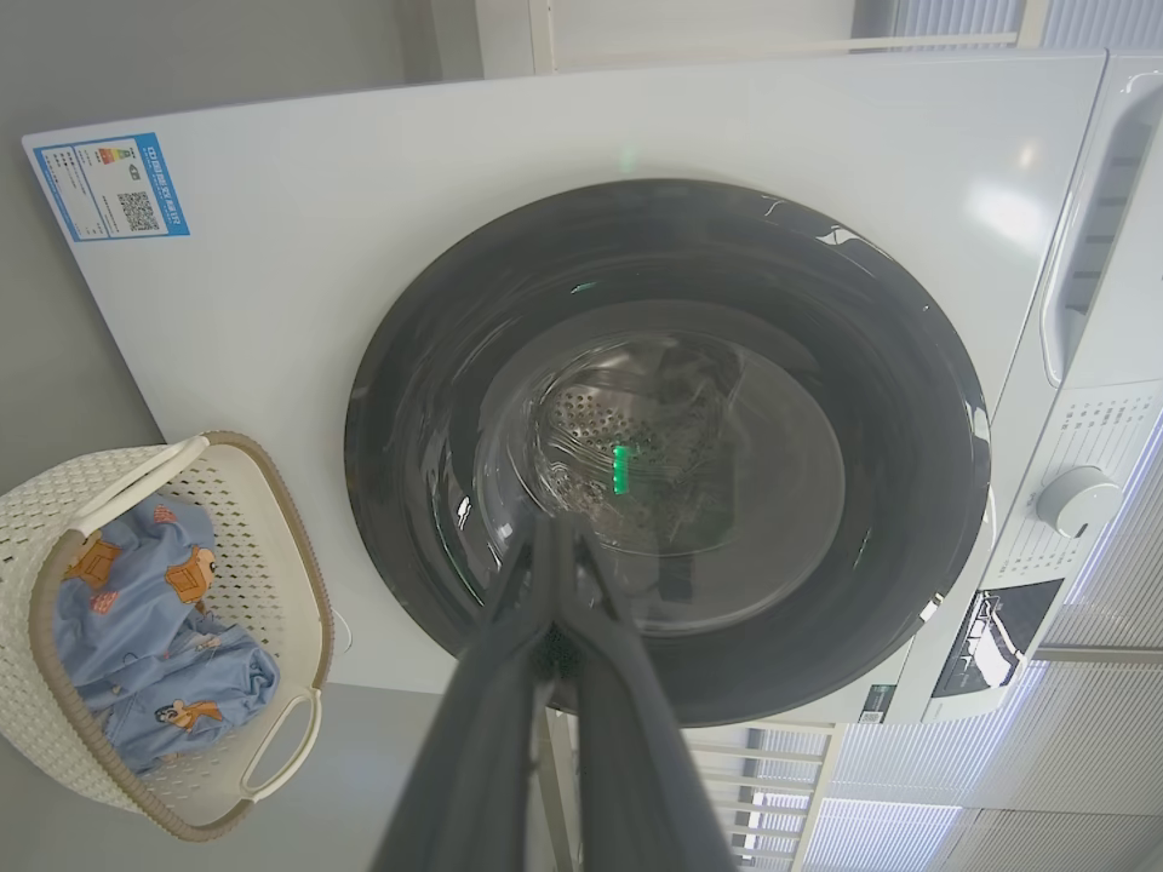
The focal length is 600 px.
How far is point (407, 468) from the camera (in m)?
0.449
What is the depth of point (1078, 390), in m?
0.387
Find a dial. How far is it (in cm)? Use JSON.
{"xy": [1077, 499], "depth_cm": 41.5}
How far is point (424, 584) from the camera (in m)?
0.505
